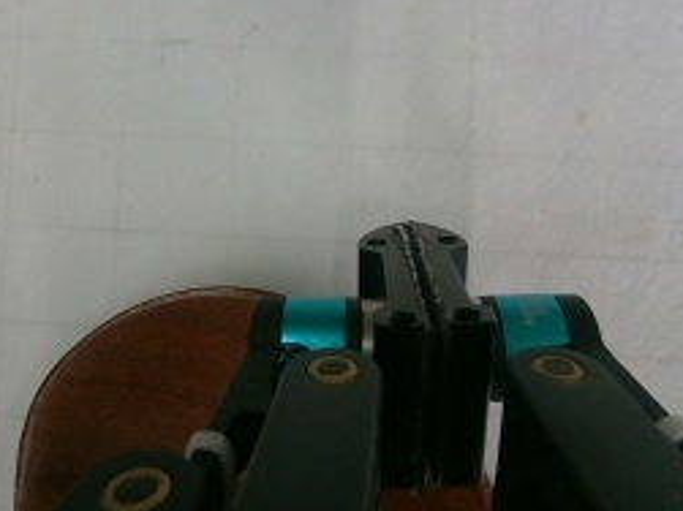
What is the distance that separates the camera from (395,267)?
0.077m

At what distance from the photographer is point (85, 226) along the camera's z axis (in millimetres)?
121

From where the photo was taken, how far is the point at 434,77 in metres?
0.119

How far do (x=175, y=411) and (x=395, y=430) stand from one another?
0.058 meters

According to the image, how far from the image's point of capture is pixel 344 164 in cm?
11.9

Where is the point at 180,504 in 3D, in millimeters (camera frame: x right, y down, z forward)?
(-12, 19, 46)

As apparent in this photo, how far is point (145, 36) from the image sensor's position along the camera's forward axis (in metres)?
0.121

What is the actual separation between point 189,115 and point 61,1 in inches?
1.43

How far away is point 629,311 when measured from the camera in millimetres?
117

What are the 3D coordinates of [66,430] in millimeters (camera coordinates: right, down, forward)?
(-51, 32, 109)

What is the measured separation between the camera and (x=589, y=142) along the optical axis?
118mm

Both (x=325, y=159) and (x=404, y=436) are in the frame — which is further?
(x=325, y=159)

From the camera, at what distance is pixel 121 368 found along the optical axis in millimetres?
109

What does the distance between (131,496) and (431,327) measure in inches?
1.38

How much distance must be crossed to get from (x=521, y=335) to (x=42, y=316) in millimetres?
97

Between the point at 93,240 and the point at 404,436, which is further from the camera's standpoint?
the point at 93,240

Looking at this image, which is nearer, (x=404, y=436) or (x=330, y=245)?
(x=404, y=436)

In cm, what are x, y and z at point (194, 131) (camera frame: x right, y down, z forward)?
(-3.0, -2.5, 12.1)

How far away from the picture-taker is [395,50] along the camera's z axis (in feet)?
0.393

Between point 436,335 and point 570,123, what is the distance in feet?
0.238
